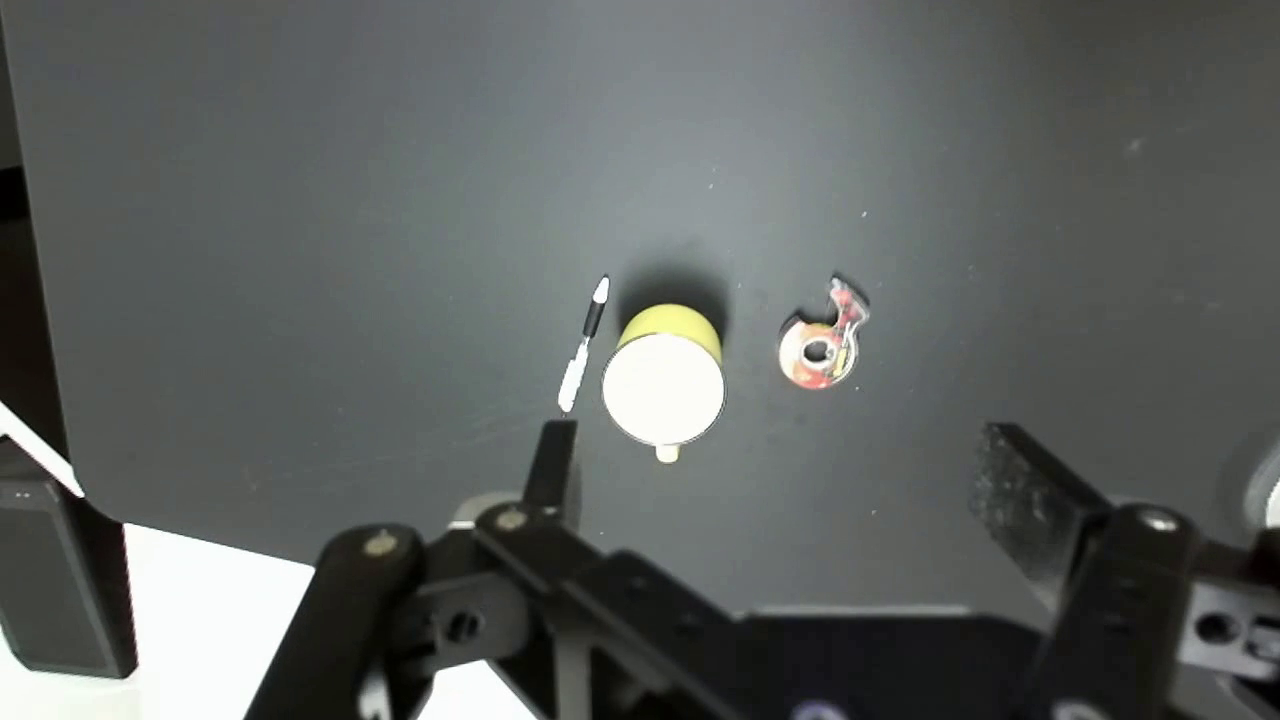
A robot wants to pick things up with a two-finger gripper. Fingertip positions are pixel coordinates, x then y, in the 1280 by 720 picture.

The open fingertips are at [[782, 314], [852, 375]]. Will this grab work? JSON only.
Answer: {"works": true}

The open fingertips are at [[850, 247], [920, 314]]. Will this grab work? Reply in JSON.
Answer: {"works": false, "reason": "misses"}

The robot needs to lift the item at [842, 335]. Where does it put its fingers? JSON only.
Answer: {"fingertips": [[766, 332], [868, 337]]}

